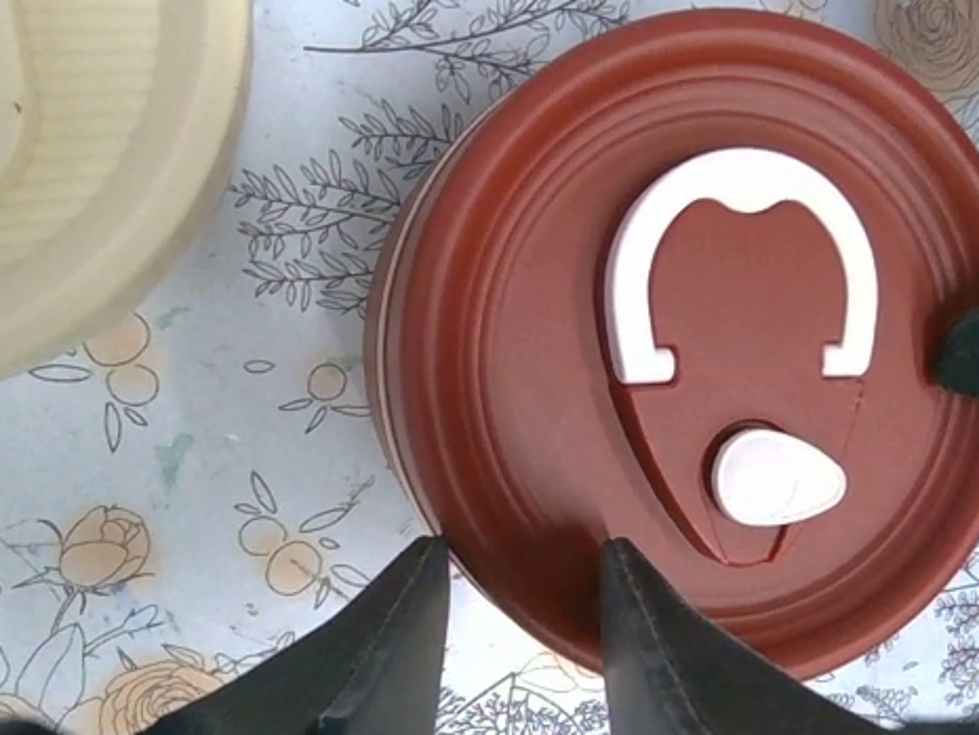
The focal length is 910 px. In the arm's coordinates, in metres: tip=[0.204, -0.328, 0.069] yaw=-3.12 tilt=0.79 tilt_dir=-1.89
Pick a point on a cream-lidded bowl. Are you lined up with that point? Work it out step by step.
Cream-lidded bowl: at (17, 76)
Going straight down, the gripper lands at: (526, 557)
Offset right in the picture ≈ -0.069 m
Offset up in the picture ≈ 0.071 m
Picture right, in the arm's axes = (cos(yaw), sin(yaw)) = (cos(-3.12), sin(-3.12)) = (-1.000, -0.022)
Picture up, in the arm's axes = (-sin(yaw), cos(yaw)) = (0.022, -1.000)
Move = offset right × picture right + offset up × picture up = -0.069 × (-1.000, -0.022) + 0.071 × (0.022, -1.000) = (0.071, -0.069) m
Target = tip + move = (0.204, -0.328) + (0.071, -0.069) = (0.275, -0.397) m
Length of the move = √(0.071² + (-0.069)²) = 0.099 m
Lined up (within 0.02 m)? 0.099 ≥ 0.02, so no
